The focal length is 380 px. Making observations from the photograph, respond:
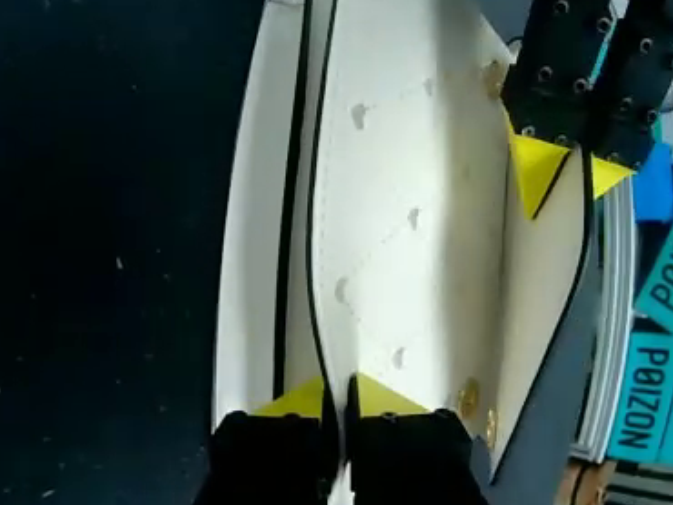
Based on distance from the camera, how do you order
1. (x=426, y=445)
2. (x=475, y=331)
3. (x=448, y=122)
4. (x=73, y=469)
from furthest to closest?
1. (x=475, y=331)
2. (x=448, y=122)
3. (x=73, y=469)
4. (x=426, y=445)

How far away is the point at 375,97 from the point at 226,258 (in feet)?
0.244

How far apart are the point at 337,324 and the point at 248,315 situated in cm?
4.5

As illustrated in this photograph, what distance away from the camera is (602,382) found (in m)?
0.737

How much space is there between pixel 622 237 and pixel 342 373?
92.6cm

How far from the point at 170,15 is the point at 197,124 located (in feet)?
0.149

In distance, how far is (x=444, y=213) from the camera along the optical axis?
0.139 meters

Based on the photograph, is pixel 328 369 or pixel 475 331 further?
pixel 475 331

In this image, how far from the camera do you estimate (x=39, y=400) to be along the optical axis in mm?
89

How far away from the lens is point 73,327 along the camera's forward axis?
3.89 inches

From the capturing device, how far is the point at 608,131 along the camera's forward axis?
0.093 metres

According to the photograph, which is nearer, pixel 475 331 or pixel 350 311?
pixel 350 311

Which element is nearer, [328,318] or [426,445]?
[426,445]

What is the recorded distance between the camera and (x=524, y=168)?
114mm

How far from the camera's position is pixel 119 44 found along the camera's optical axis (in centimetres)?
10.2

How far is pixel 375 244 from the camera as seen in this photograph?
0.116 metres

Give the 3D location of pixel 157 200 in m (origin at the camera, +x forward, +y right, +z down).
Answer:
(0.116, -0.059, -0.016)

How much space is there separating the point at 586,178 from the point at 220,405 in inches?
5.69

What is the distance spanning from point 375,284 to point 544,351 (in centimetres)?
5.7

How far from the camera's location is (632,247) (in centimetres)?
71.4

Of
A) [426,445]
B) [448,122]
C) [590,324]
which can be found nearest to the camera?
[426,445]

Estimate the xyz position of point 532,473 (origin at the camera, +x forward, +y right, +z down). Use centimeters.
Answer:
(33.0, 21.1, 24.5)

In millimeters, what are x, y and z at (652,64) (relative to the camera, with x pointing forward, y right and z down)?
(74, 94, -54)
